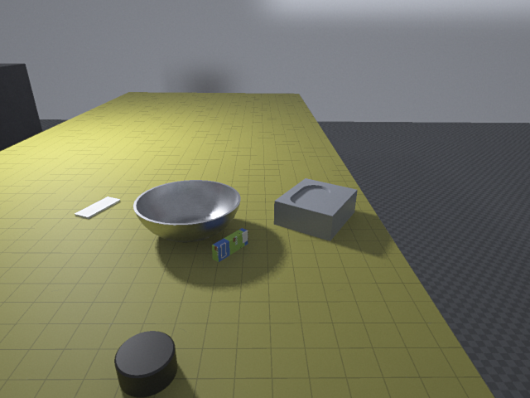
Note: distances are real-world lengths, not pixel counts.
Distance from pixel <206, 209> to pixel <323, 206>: 167 mm
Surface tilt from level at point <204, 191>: 64°
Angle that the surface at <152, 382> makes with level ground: 90°
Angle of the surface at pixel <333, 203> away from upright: 90°
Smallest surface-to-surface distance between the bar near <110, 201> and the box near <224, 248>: 213 mm
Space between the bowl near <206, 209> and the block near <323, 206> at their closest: 47 mm
